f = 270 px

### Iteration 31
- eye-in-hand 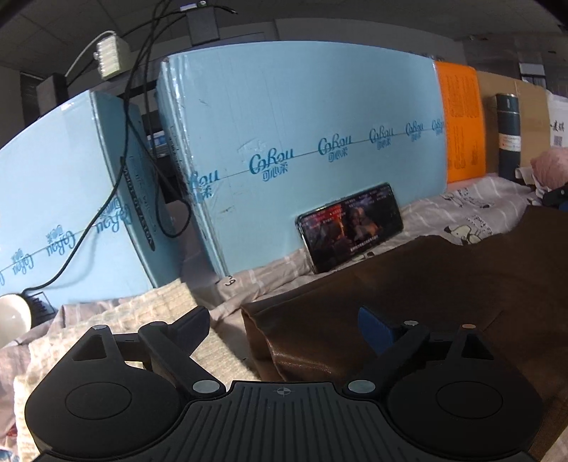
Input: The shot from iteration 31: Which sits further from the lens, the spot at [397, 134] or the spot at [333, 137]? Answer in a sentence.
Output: My answer is the spot at [397, 134].
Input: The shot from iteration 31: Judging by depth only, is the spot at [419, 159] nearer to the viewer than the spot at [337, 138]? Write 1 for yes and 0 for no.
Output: 0

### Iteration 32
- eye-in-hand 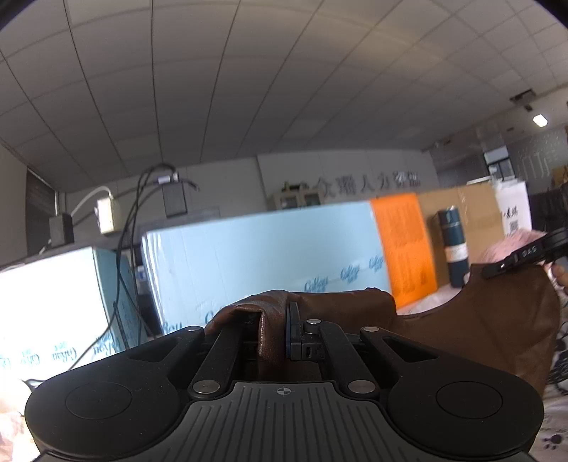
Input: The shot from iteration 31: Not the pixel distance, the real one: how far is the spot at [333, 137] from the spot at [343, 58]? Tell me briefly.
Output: 11.0 centimetres or so.
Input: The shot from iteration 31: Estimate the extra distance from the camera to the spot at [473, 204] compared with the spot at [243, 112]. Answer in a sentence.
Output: The spot at [473, 204] sits 14.5 centimetres further back.
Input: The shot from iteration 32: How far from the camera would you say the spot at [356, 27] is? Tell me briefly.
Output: 161.7 centimetres or so.
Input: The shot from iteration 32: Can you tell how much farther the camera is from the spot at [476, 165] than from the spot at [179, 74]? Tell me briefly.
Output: Roughly 301.2 centimetres farther from the camera.
